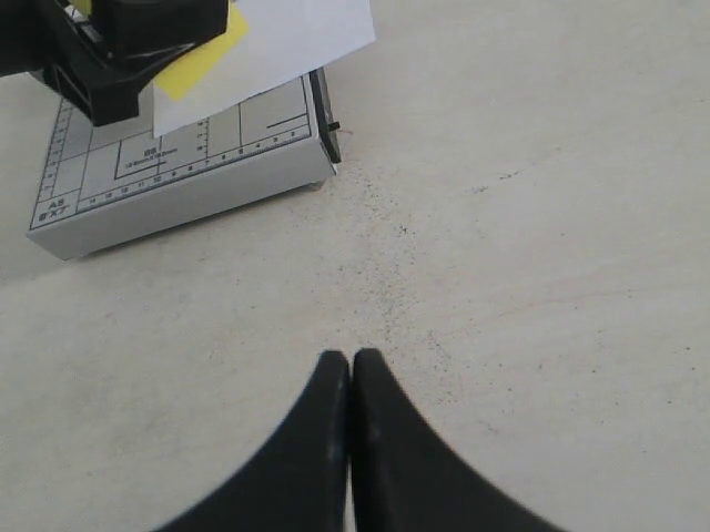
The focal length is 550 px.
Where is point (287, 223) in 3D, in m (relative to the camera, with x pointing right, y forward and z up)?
(-0.037, 0.307, 0.011)

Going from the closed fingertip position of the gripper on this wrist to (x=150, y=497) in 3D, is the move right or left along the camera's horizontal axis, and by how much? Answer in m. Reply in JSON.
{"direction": "left", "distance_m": 0.090}

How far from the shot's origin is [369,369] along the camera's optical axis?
10.5 centimetres

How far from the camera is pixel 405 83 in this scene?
0.34 m

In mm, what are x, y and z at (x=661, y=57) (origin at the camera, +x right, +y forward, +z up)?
(162, 289, 98)

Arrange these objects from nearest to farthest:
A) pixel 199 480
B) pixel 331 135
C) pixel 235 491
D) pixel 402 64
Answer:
1. pixel 235 491
2. pixel 199 480
3. pixel 331 135
4. pixel 402 64

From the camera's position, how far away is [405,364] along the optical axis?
24.2 centimetres

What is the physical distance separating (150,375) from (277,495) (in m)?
0.24

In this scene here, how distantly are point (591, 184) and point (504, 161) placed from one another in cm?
4.4

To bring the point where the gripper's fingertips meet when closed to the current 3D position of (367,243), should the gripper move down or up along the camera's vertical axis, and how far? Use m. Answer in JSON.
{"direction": "up", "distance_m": 0.032}

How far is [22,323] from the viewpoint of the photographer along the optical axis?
327mm

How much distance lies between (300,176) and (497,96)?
12.0 centimetres

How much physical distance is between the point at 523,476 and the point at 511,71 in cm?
21.8

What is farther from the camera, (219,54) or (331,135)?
(219,54)

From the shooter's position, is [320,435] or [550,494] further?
[550,494]

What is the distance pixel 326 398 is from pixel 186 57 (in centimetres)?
27.6

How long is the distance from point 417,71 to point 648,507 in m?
0.26

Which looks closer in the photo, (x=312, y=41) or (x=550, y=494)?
(x=550, y=494)

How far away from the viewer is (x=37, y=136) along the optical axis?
0.43 metres

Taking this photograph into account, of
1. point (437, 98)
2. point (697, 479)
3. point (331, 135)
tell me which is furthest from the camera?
point (437, 98)

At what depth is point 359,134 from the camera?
32.7 centimetres

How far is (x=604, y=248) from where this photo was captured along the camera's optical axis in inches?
9.56

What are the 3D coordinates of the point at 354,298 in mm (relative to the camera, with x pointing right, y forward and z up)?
(1, 268, -27)

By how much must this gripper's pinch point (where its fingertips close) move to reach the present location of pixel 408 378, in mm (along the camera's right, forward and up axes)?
(25, 118, -27)

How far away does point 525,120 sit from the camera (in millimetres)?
295

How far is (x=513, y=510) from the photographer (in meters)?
0.06

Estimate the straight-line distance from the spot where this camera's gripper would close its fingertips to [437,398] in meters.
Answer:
0.12
